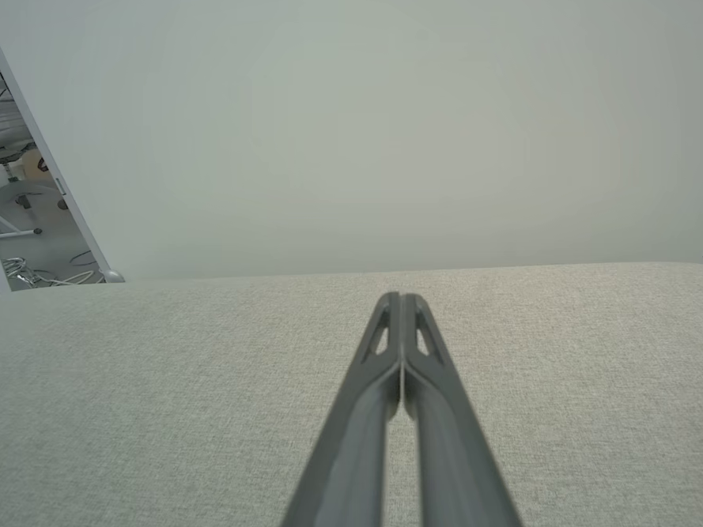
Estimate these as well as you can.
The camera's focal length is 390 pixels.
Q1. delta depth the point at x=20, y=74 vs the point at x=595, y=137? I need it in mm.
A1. approximately 209 mm

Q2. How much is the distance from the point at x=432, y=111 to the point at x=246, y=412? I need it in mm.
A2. approximately 461 mm

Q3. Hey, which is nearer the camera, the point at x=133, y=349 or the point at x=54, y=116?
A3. the point at x=133, y=349

